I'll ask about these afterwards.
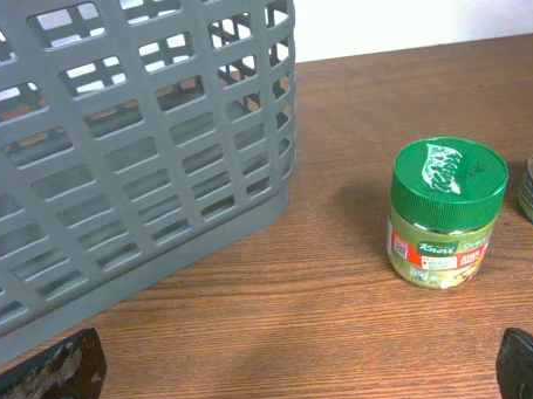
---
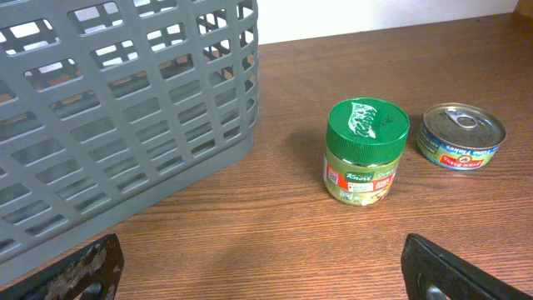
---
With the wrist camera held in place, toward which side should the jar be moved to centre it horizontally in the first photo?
Left

